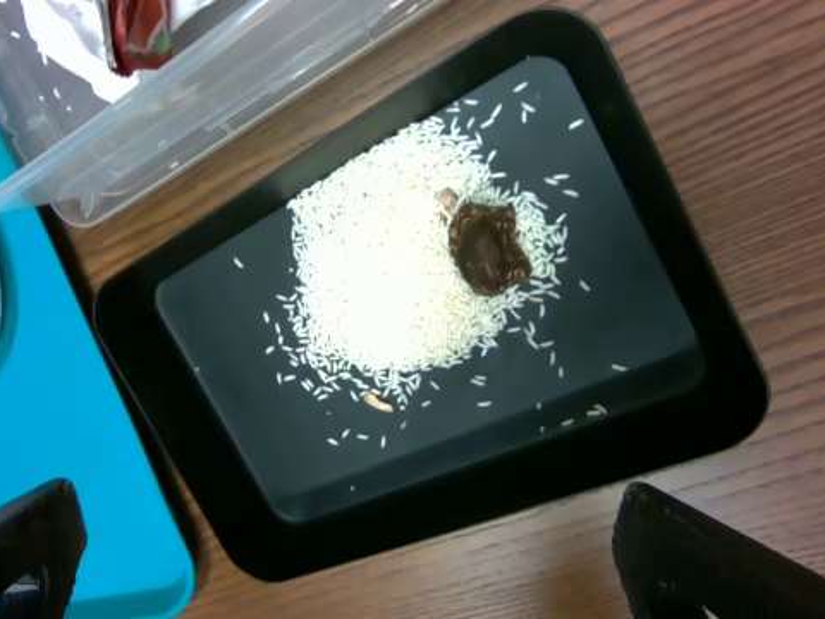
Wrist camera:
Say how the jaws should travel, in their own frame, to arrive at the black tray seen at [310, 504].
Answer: left by 2.2 cm, then down by 17.3 cm, then forward by 18.1 cm
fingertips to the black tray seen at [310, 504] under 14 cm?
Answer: no
